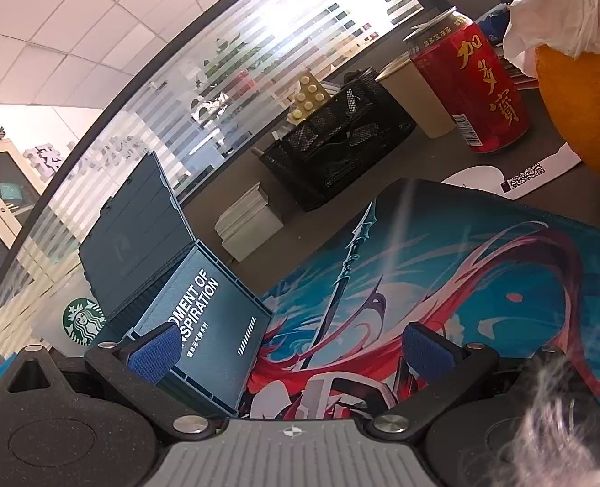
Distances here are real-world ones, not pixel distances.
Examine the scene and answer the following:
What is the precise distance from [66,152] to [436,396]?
3257 millimetres

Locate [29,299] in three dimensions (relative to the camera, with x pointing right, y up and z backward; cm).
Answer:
(-65.1, -13.6, -62.4)

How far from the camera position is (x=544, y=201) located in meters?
0.17

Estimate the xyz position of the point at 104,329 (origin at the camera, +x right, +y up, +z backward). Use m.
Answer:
(-0.249, -0.111, -0.375)

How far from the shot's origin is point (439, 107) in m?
0.34

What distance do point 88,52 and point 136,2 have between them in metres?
0.65

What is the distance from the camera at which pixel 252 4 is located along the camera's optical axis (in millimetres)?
470

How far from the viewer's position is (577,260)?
121 mm

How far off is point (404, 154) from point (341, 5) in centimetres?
31.4

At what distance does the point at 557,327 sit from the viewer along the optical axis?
0.356 ft

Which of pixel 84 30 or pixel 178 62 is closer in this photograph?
pixel 178 62

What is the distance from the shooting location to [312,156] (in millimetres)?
467

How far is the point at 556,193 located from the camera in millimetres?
160

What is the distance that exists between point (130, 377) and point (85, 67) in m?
3.69

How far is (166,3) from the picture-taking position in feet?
8.85

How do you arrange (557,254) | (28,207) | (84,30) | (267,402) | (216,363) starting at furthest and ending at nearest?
(84,30), (28,207), (216,363), (267,402), (557,254)

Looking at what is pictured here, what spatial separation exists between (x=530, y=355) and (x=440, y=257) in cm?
10.0

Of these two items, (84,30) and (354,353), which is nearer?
(354,353)

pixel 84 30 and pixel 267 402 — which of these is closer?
pixel 267 402

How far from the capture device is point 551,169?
0.577 feet

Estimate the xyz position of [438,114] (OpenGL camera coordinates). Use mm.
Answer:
(158, 147, -346)

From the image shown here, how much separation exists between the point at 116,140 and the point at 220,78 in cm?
21.9

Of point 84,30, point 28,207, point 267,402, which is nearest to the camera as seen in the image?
point 267,402
